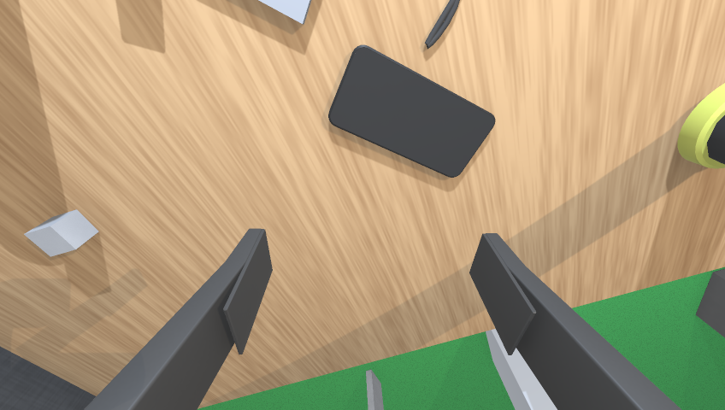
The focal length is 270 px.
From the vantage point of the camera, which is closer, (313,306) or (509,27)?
(509,27)

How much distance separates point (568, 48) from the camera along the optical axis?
0.23 metres

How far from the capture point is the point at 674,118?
0.27 meters

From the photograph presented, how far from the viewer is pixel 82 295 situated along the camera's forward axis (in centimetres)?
35.5

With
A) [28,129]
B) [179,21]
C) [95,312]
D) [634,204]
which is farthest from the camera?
[95,312]

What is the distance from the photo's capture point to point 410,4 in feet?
0.70

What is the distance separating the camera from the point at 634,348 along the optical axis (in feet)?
6.45

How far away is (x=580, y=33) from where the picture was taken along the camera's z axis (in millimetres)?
230

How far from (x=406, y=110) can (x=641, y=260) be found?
0.40 meters

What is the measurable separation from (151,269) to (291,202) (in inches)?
8.03

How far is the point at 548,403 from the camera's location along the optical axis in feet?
3.81

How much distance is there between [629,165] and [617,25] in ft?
0.49

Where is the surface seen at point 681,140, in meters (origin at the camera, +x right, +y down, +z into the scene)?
(0.327, -0.066, 0.282)

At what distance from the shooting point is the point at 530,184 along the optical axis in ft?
0.99

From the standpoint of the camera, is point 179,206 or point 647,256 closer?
point 179,206

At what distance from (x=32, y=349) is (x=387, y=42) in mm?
640

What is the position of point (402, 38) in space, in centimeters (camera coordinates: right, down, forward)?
(3.3, -13.6, 22.6)
